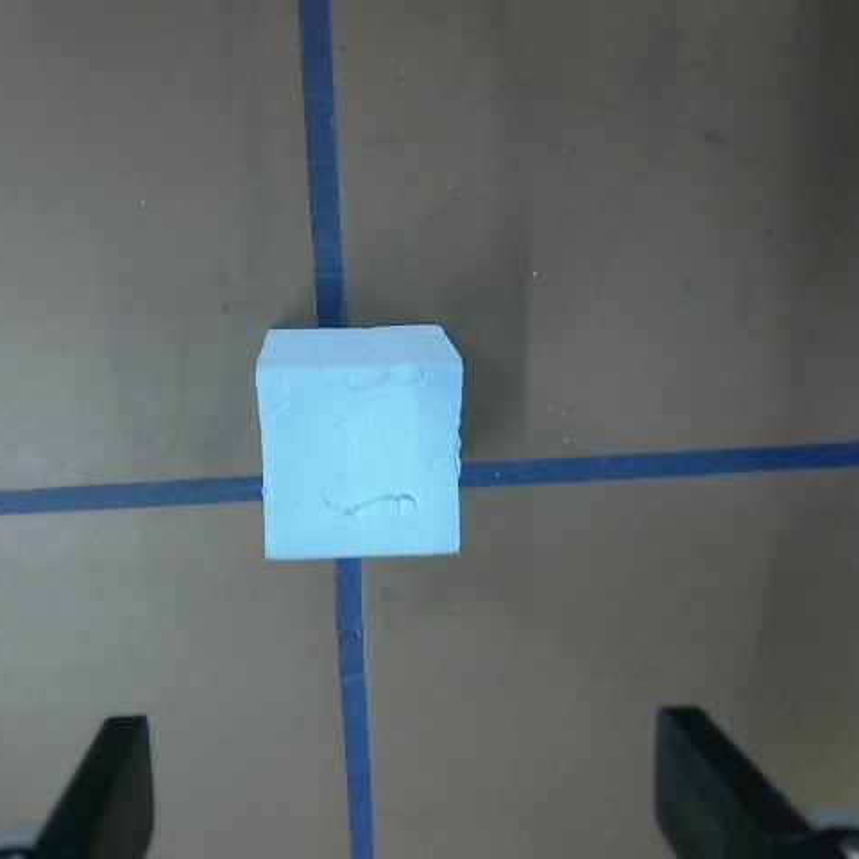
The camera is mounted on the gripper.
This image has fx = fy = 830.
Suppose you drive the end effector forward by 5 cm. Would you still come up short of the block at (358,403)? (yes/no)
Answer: Yes
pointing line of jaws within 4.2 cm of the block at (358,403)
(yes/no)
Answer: No
